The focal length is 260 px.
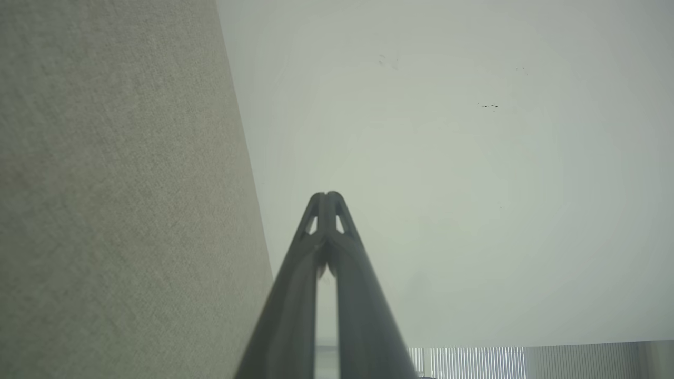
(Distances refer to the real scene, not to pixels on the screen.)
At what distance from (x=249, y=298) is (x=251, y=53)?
45.6 cm

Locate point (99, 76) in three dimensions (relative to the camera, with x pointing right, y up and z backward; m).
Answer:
(-0.140, 0.061, -0.149)

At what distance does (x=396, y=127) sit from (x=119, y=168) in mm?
536

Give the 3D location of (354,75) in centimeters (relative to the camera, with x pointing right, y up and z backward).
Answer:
(4.1, 21.9, -54.3)

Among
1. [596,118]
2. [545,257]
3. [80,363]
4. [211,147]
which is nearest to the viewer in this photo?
[80,363]

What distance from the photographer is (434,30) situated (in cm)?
49.4

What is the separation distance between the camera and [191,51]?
0.25 m

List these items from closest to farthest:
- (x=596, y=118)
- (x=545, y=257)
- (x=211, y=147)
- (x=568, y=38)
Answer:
1. (x=211, y=147)
2. (x=568, y=38)
3. (x=596, y=118)
4. (x=545, y=257)

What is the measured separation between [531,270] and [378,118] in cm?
69.9

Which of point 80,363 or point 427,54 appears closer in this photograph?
point 80,363

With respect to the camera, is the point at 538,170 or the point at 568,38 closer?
the point at 568,38

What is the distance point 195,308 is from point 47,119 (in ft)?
0.66

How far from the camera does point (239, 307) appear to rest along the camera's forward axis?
1.172 feet

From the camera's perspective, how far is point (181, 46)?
0.760 ft

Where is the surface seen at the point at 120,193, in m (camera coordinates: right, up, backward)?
(-0.139, -0.009, -0.165)

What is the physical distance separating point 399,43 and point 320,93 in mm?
186

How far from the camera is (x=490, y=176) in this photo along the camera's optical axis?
0.63m

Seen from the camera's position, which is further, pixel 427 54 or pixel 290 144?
pixel 290 144

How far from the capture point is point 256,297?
0.43 m

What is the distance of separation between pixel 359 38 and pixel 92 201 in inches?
19.61

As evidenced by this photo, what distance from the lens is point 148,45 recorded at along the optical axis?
7.48 inches

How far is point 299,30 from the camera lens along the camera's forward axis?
497 mm

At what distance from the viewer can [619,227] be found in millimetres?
686
